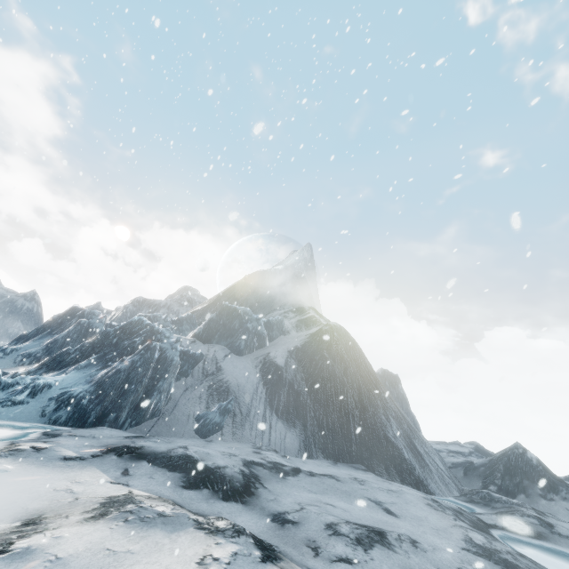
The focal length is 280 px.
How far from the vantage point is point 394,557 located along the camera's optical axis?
5.70m

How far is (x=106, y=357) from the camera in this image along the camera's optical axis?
16.0 meters

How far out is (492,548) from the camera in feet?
24.2

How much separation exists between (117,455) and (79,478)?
171 cm

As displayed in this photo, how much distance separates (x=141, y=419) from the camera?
45.2 ft

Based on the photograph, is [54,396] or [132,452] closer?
[132,452]

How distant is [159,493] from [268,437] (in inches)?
376

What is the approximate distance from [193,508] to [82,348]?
45.6 feet

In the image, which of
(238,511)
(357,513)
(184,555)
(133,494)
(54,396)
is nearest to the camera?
(184,555)

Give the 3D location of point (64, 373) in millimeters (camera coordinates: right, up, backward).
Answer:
(-11058, -4490, -14297)

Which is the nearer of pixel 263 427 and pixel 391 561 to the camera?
pixel 391 561

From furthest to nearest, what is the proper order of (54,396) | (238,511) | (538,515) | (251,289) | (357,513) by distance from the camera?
1. (251,289)
2. (538,515)
3. (54,396)
4. (357,513)
5. (238,511)

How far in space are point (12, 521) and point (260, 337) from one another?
788 inches

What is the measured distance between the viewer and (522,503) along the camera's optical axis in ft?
49.6

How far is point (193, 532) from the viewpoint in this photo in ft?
14.0

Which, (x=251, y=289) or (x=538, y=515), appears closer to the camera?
(x=538, y=515)

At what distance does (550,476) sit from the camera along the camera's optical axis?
2059 centimetres

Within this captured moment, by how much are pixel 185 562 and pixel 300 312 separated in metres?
30.3

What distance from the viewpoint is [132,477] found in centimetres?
695

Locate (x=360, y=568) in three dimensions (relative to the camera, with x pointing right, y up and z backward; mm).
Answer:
(1330, -4969, -4977)

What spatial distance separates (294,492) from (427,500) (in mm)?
5837

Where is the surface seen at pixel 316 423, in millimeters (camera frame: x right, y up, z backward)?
(1934, -8528, -17438)

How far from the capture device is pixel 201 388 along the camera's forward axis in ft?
57.1
